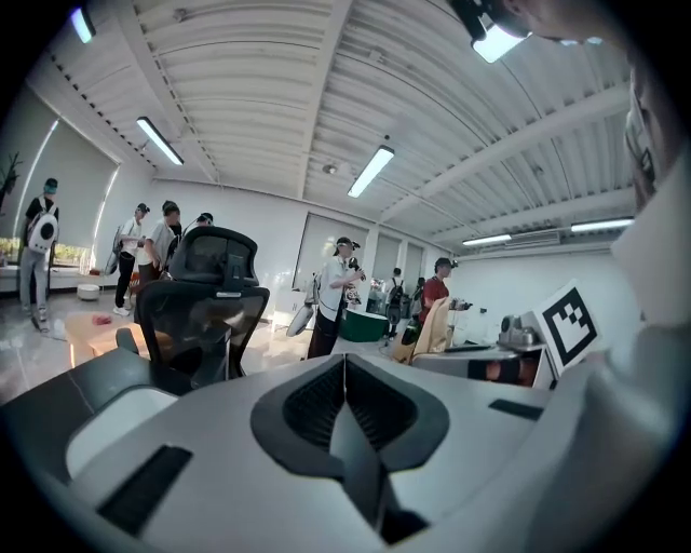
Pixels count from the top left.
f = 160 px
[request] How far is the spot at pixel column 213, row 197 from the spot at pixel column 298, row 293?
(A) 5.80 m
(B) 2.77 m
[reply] (B)
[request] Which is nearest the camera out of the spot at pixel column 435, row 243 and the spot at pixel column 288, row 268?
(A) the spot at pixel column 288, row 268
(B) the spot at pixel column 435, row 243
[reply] (A)
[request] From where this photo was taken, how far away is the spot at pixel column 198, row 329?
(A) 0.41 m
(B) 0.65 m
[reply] (A)
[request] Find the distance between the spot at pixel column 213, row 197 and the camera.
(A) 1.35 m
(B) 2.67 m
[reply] (B)
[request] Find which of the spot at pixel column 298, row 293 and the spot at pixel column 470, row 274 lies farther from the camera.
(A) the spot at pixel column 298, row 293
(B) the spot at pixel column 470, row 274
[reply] (B)
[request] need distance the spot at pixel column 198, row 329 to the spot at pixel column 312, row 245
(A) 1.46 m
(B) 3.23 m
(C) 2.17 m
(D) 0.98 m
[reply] (B)
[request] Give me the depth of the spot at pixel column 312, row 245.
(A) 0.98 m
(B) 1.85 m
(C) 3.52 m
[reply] (C)
